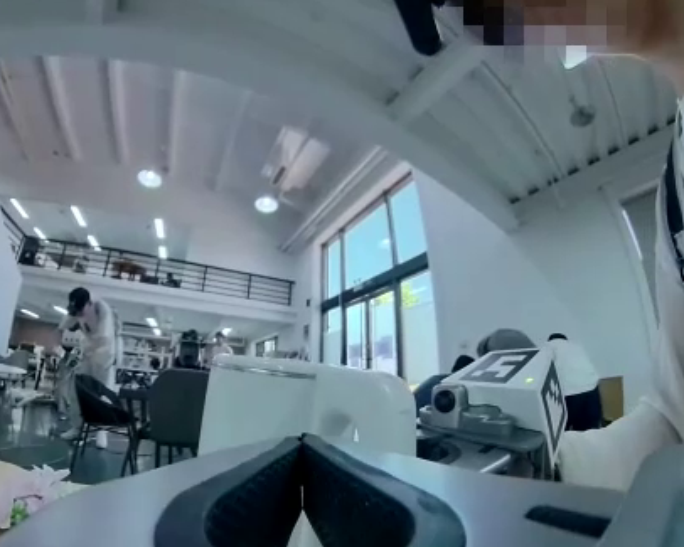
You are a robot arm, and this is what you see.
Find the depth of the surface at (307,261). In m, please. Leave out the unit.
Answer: 6.72
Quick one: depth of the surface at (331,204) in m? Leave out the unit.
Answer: 5.77
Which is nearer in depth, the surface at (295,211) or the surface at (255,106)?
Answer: surface at (255,106)
